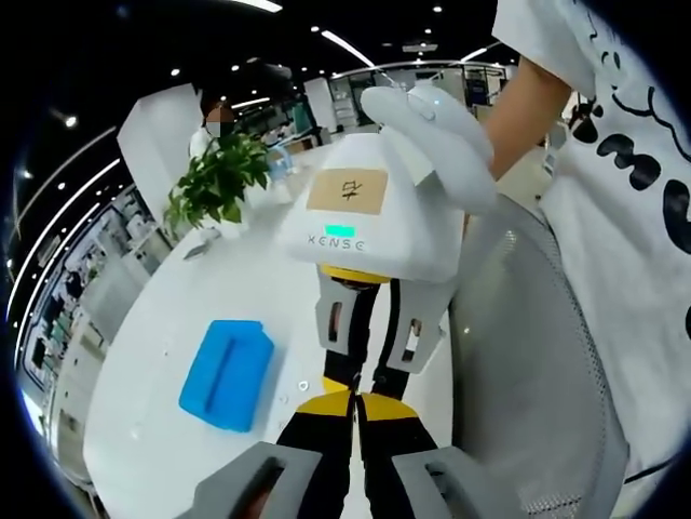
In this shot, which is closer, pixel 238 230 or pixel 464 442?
pixel 464 442

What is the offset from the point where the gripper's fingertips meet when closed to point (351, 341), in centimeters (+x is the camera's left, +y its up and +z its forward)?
(0.8, 2.0, 2.8)

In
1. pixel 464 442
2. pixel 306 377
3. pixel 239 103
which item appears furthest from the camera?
pixel 239 103

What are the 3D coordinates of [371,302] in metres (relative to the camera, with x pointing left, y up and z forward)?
(-0.008, -0.013, 0.142)

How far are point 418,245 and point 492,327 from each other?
0.801 ft

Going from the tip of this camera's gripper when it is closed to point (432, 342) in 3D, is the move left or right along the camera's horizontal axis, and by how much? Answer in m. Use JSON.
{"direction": "right", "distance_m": 0.039}

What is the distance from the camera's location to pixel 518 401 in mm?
171

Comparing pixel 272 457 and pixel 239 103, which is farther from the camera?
pixel 239 103

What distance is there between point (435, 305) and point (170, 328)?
25.30 inches

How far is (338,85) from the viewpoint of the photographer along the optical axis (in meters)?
4.057

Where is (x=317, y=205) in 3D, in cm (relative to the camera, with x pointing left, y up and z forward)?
(1.3, 2.3, 6.8)

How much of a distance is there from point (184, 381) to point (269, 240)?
0.425m

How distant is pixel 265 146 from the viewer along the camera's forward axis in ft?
1.989

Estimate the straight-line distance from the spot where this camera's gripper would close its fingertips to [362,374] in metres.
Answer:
0.177

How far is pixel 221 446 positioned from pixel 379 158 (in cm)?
39.2

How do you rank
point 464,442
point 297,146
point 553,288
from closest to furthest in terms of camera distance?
point 553,288 < point 464,442 < point 297,146

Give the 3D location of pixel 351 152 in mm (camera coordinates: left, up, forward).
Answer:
(2, 41, 66)

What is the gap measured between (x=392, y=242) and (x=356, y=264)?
0.47 inches

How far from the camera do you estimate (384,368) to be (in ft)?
0.444

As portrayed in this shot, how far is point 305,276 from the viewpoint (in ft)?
1.464

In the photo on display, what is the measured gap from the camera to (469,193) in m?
0.053

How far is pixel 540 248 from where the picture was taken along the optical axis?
0.184 metres

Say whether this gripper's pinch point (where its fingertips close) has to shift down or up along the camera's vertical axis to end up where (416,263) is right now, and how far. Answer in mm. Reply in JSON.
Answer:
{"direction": "up", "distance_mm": 63}

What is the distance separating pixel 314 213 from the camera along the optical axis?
0.222 ft

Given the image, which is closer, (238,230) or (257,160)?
(257,160)

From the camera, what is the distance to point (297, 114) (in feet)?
4.946

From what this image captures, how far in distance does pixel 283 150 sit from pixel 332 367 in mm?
723
